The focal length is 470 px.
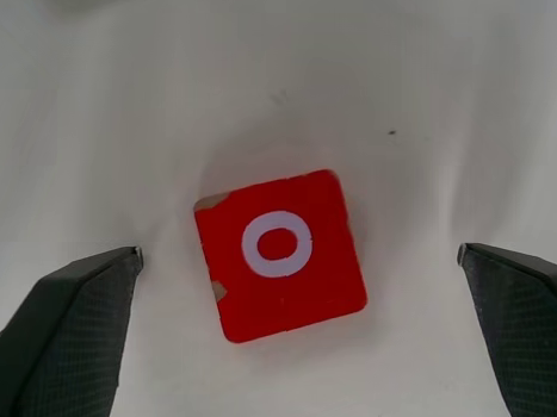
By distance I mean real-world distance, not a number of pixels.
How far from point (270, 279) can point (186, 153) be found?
0.037 metres

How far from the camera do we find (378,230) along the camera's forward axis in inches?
4.48

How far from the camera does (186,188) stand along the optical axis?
112 millimetres

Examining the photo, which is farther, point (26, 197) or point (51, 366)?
point (26, 197)

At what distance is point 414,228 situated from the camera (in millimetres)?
115

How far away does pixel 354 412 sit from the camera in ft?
0.358

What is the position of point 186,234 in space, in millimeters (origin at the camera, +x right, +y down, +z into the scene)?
(-22, 6, 111)

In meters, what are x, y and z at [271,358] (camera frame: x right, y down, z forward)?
(-0.002, 0.035, 0.108)

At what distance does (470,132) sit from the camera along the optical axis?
0.118 meters

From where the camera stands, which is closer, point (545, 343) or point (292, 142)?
point (545, 343)

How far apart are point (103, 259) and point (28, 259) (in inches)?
1.30

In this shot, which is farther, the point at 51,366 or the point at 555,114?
the point at 555,114

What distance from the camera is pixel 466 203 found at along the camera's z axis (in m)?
0.116

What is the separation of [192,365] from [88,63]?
7.5 centimetres

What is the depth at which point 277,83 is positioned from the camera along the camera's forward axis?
0.380 feet

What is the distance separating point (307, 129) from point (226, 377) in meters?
0.061

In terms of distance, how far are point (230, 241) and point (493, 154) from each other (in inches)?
2.75

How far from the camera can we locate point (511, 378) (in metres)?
0.082

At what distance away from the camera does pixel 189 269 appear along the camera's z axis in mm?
110

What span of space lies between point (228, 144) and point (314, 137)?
21 millimetres

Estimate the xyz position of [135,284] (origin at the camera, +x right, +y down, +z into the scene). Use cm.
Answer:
(-3.3, 1.8, 10.8)
